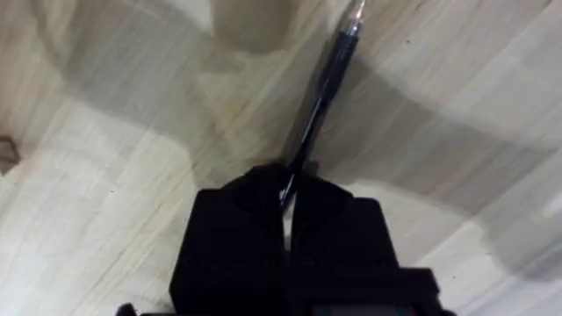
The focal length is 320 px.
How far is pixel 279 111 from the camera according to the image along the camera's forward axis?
0.602 ft

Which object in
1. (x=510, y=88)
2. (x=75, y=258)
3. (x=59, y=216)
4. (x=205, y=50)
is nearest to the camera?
(x=205, y=50)

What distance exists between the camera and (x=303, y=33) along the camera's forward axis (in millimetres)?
163

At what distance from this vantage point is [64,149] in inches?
7.27

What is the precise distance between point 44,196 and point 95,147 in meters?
0.053

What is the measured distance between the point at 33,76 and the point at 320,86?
14.7cm

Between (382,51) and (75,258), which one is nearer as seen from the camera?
(382,51)

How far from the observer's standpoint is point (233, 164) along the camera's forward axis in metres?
0.200

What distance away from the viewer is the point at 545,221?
25.4 cm

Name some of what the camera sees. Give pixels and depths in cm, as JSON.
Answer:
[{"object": "black pen", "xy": [325, 79], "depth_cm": 17.1}]

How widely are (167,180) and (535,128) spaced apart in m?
0.236

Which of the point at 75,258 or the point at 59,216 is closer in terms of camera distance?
the point at 59,216

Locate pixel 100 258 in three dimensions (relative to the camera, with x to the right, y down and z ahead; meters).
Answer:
(-0.133, 0.076, 0.231)

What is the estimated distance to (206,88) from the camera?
173 millimetres

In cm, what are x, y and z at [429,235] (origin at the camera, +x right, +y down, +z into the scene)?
(11.3, 6.4, 25.0)

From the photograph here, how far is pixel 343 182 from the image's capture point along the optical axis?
0.214 meters

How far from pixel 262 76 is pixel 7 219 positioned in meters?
0.189

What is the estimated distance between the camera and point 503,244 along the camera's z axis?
0.264 metres
